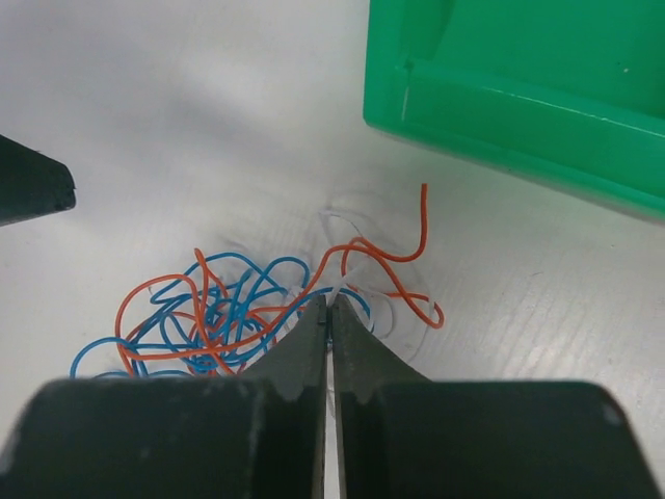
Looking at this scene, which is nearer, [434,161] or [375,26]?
[375,26]

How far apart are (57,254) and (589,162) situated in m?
0.262

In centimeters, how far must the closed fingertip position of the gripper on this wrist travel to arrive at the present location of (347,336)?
4.8

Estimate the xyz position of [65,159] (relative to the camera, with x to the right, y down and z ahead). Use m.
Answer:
(-0.155, -0.055, 0.232)

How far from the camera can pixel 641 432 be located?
0.147m

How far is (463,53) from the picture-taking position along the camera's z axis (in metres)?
0.167

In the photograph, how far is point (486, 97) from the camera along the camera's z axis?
124 millimetres

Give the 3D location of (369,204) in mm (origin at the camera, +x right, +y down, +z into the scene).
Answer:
(16, -22, 179)

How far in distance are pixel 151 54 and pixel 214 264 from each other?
0.395ft

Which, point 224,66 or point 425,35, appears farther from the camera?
point 224,66

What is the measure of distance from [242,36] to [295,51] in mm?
31

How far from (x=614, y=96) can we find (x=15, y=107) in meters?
0.315

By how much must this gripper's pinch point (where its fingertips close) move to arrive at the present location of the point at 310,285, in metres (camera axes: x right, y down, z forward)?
(-0.009, -0.004, 0.032)

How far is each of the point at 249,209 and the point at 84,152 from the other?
112 millimetres

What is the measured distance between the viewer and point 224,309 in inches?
7.67

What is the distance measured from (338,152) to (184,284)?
0.331ft

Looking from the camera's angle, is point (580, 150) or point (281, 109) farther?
point (281, 109)

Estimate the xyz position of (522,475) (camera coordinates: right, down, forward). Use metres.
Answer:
(0.013, 0.016, 0.029)

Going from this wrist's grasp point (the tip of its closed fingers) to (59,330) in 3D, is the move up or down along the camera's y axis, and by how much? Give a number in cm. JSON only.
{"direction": "down", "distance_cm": 2.5}

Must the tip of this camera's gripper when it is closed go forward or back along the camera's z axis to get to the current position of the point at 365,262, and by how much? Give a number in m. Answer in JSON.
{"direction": "forward", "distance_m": 0.029}

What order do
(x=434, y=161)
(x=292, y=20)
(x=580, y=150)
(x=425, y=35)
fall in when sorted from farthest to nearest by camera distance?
1. (x=292, y=20)
2. (x=434, y=161)
3. (x=425, y=35)
4. (x=580, y=150)

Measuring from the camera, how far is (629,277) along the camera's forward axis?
15.0 centimetres

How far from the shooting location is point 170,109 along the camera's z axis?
0.693 ft

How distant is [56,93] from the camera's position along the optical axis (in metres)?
0.235

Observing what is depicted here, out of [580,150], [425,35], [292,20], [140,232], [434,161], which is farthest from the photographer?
[140,232]

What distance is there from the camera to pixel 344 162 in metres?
0.183

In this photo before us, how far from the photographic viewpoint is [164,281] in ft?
0.684
